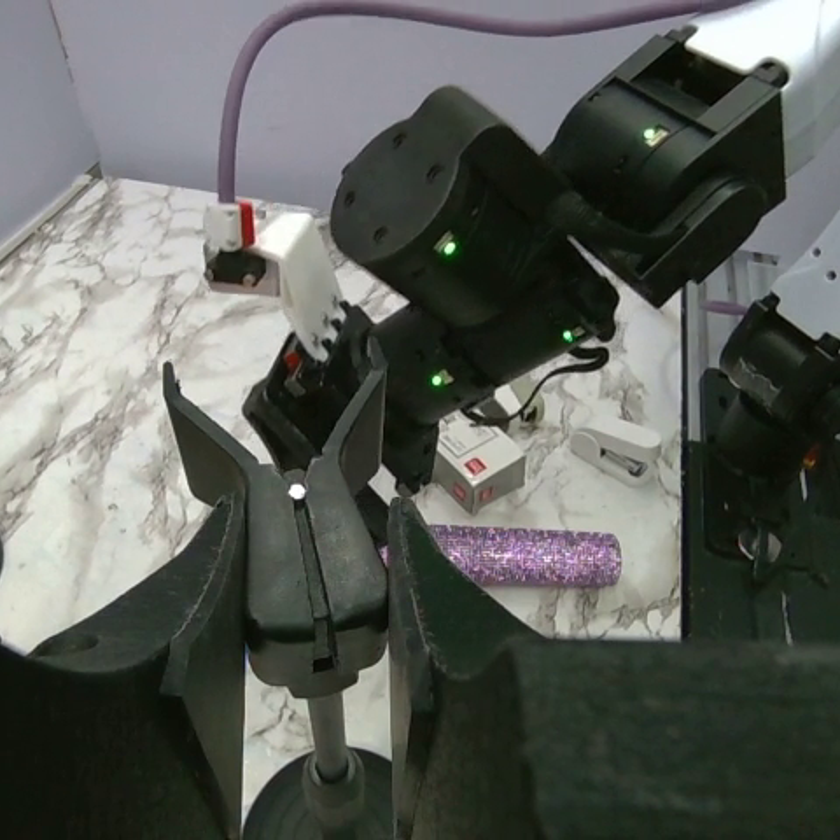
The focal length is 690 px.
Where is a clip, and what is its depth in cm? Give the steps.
Position in the image: (620, 447)
Edge pixels: (571, 434), (656, 463)
Apparent size = √((656 - 571)² + (463 - 434)²) = 90 px
Real size ≈ 6.7 cm
Distance from the camera = focal length × real size / apparent size = 690 × 6.7 / 90 = 51.4 cm
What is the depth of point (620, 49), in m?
0.631
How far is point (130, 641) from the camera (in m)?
0.074
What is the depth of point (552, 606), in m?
0.468
